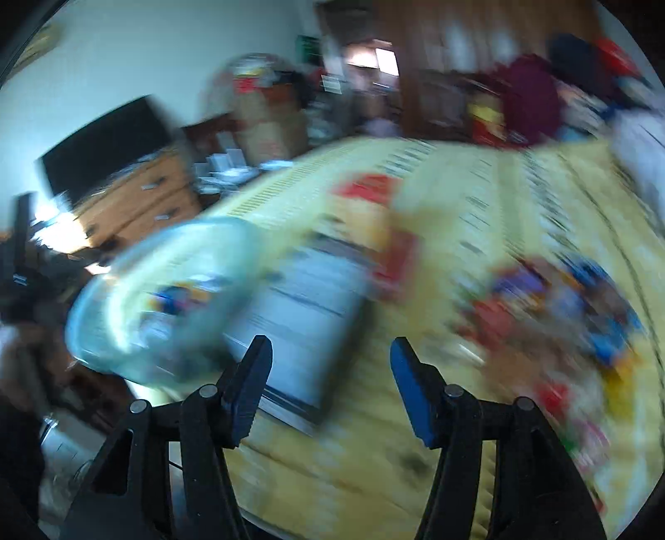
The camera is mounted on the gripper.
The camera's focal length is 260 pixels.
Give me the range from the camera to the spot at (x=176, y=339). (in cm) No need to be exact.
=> 22 cm
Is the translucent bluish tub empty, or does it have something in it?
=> It has a few small items in it, some of them colorful.
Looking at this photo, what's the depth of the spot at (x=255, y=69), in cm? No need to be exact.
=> 134 cm
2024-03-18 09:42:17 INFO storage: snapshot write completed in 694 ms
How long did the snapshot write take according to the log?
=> The snapshot write took 694 ms.
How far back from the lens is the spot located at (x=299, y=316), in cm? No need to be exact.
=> 20 cm
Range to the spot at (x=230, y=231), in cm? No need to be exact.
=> 44 cm
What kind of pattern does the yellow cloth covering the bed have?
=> It has bands of darker patterned stripes running across a pale yellow background.
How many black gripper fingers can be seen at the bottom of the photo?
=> Two.
